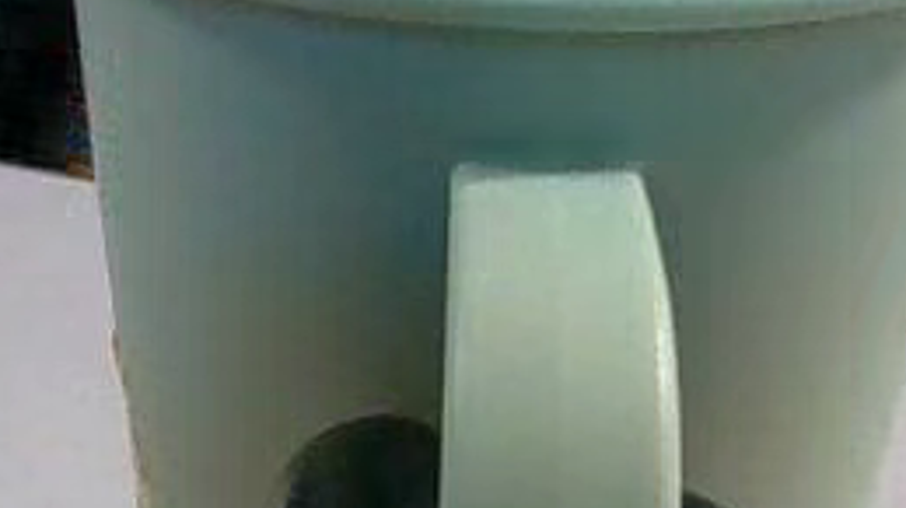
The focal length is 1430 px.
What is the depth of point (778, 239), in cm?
10.7
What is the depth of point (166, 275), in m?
0.12
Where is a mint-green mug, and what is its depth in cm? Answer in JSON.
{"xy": [529, 99], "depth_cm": 9.4}
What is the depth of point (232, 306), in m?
0.12
